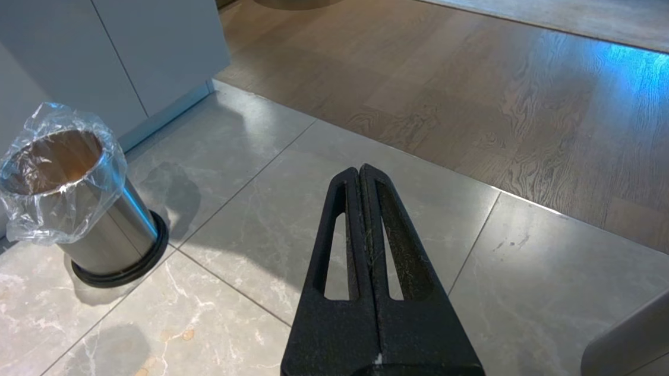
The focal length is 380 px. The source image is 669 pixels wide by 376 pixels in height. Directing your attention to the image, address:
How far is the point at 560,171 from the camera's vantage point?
1.058 metres

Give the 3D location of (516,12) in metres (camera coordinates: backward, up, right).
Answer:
(-1.701, 0.780, 0.805)

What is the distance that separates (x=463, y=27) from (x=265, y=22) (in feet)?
2.838

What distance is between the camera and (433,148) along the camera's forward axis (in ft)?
3.715

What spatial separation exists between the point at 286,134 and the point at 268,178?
0.620 feet

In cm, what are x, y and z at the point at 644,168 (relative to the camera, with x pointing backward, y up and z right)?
(-106.8, 5.5, 86.9)

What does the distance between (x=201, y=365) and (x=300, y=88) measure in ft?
3.112

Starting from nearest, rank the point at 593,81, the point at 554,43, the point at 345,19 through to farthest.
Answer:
the point at 593,81, the point at 554,43, the point at 345,19

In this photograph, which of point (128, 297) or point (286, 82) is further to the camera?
point (286, 82)

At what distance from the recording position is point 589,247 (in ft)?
2.896

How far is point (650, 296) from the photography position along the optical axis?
0.798 m

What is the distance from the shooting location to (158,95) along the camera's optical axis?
110.2 centimetres

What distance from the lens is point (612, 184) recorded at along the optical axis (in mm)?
1027

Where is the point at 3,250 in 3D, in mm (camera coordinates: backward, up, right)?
(-927, -159, -836)

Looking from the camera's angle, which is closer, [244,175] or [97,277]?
[97,277]

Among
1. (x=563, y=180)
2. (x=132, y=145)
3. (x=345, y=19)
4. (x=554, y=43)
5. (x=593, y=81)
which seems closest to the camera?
(x=563, y=180)

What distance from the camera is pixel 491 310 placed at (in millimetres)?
789

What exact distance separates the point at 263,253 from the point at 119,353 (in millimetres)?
356

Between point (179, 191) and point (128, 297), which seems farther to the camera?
point (179, 191)

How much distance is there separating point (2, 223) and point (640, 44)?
2.214m

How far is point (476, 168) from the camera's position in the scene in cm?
107.0

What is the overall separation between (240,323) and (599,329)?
0.732 metres

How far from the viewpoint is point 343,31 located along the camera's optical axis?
5.322 feet
